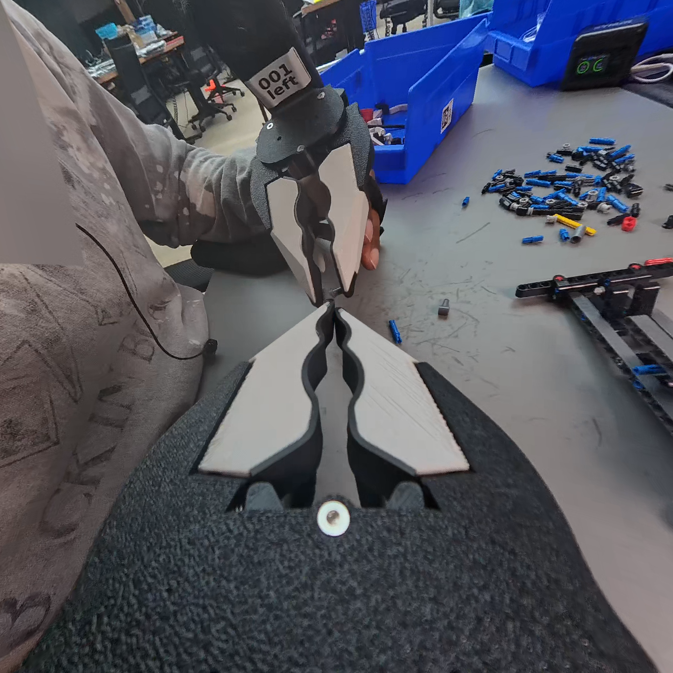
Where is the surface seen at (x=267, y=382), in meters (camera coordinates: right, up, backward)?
(-0.021, -0.014, -0.087)

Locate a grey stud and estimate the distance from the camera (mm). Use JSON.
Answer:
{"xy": [443, 306], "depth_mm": 236}

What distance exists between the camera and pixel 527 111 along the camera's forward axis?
417 mm

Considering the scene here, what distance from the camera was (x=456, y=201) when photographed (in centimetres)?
33.0

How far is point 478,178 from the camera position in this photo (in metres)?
0.347

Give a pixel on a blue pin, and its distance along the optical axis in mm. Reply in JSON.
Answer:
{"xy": [395, 331], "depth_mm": 236}

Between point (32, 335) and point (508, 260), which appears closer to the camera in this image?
point (32, 335)

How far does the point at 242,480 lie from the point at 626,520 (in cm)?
19.0

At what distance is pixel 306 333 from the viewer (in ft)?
0.364

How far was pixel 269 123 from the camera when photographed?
0.708 feet

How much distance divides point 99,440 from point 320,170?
0.768 ft

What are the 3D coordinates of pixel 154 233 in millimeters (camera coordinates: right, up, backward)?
(-230, 129, -356)

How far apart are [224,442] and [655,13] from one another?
0.737 metres

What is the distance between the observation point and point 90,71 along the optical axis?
230.9 centimetres

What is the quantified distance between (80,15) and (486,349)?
6.579 m

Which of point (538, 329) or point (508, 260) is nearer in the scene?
point (538, 329)

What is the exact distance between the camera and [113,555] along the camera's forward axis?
0.050 m

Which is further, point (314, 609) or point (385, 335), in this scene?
point (385, 335)

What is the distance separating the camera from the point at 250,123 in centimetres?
338.2
